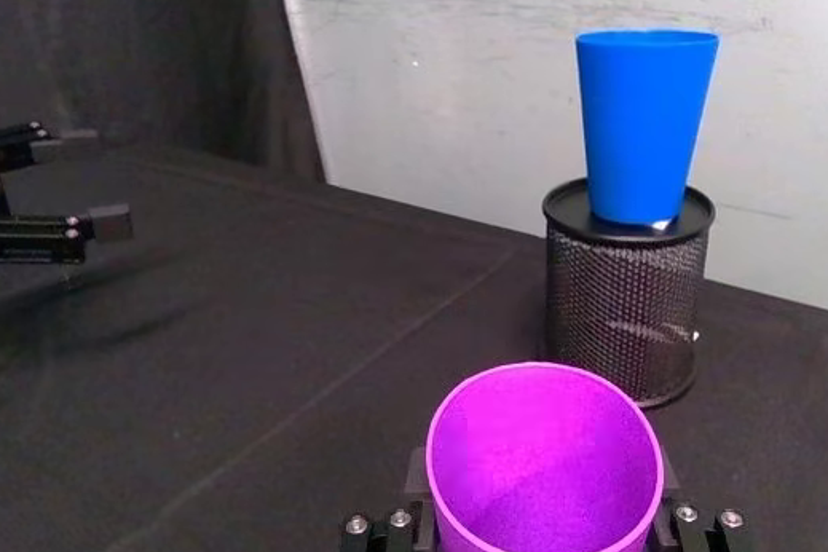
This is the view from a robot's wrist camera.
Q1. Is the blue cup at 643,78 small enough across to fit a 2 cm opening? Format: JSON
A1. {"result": false}

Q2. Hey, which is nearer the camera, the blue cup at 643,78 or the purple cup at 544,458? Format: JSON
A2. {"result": "purple cup"}

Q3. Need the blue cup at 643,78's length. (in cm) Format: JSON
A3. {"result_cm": 9.6}

